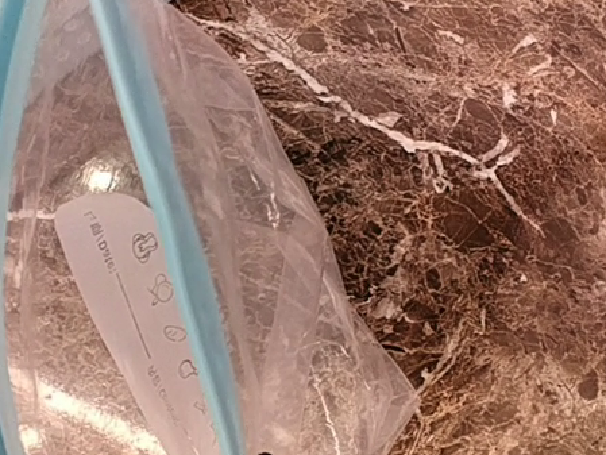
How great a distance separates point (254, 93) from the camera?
0.762ft

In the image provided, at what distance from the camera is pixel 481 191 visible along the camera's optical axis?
0.231 m

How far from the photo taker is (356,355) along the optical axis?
8.58 inches

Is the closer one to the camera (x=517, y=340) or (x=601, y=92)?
(x=517, y=340)

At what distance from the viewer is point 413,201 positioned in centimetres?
22.9

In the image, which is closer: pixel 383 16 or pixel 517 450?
pixel 517 450

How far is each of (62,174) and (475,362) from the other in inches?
9.45

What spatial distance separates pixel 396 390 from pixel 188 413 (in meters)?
0.104

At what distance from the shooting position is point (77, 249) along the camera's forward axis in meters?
0.224

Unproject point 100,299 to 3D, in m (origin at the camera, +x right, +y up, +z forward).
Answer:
(-0.104, -0.037, 0.221)

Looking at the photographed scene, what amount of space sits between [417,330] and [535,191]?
100mm

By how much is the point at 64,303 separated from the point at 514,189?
0.818ft

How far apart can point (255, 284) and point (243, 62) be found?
0.381 feet

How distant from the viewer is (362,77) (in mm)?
236

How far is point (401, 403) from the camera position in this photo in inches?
8.49

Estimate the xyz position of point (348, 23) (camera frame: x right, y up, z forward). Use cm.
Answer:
(2.7, 11.3, 24.0)

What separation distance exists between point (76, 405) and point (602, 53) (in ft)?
1.255

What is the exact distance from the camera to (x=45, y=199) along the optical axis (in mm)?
226

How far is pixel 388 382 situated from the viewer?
0.217m

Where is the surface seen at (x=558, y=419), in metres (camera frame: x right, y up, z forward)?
(0.145, -0.104, 0.217)
